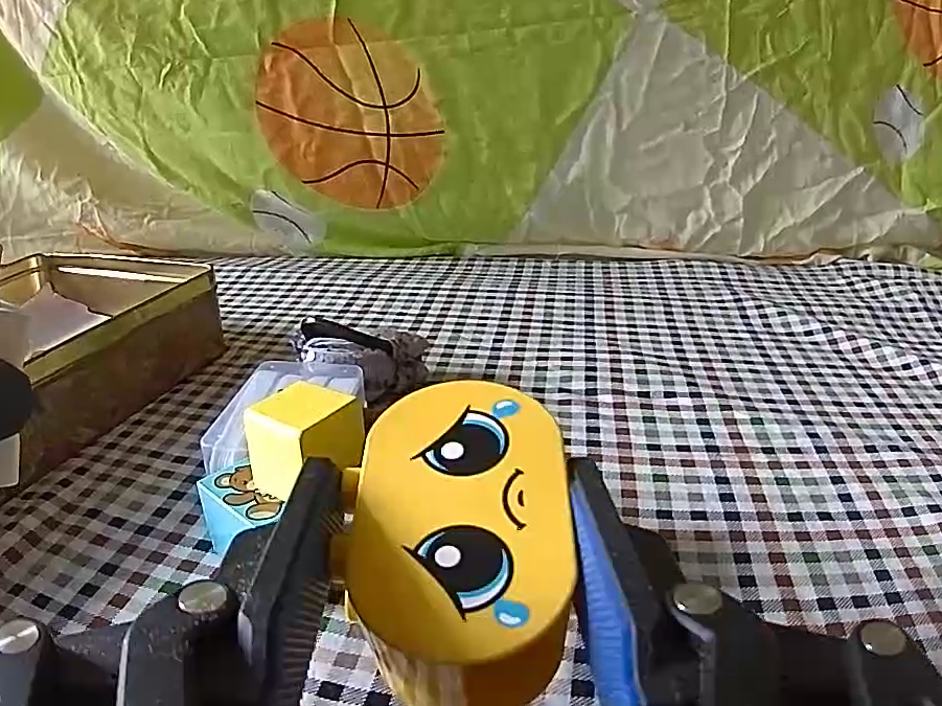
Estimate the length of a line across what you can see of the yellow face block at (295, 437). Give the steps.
Actual span ≈ 3.9 cm
Opposite edges: (248, 460), (362, 406)
Span in the image = √((362 - 248)² + (460 - 406)²) = 126 px
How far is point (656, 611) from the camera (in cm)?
7.4
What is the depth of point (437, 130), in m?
0.494
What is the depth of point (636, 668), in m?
0.067
